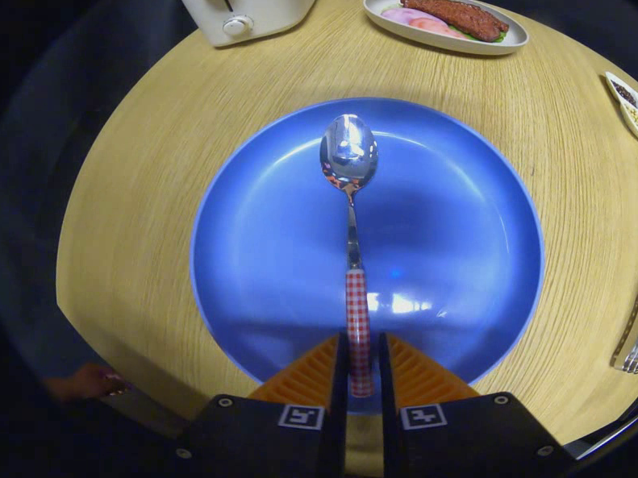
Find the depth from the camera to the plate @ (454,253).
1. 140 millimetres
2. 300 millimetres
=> 1. 140 millimetres
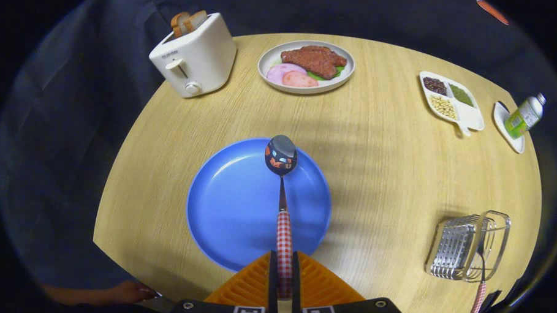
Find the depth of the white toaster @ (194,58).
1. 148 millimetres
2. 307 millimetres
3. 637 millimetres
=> 2. 307 millimetres
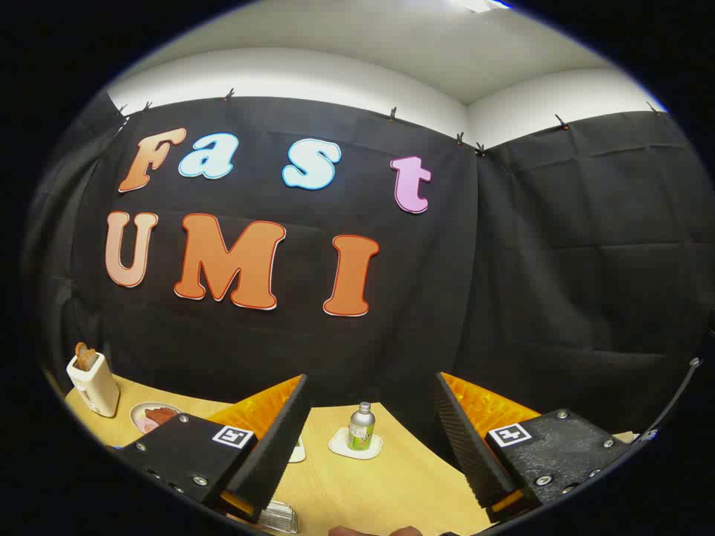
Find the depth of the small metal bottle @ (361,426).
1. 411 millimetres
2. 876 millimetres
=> 1. 411 millimetres
